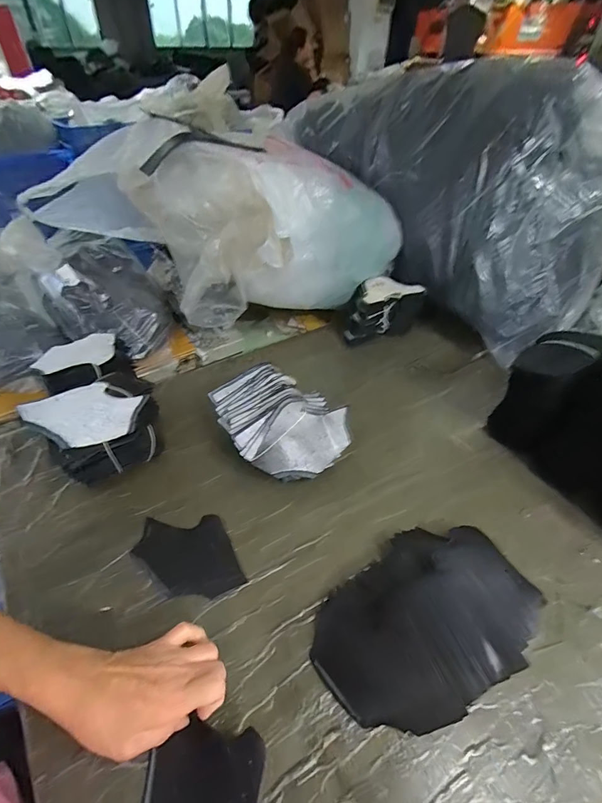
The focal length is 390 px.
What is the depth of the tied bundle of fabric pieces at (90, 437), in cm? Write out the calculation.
Endpoints: (29, 426), (149, 386)
Actual size ≈ 16.6 cm
Apparent size = √((149 - 29)² + (426 - 386)²) = 126 px
Depth = focal length · actual size / apparent size = 390 · 16.6 / 126 = 51.4 cm
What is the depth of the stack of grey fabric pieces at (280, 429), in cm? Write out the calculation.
Endpoints: (216, 388), (338, 459)
Actual size ≈ 20.1 cm
Apparent size = √((338 - 216)² + (459 - 388)²) = 141 px
Depth = focal length · actual size / apparent size = 390 · 20.1 / 141 = 55.6 cm
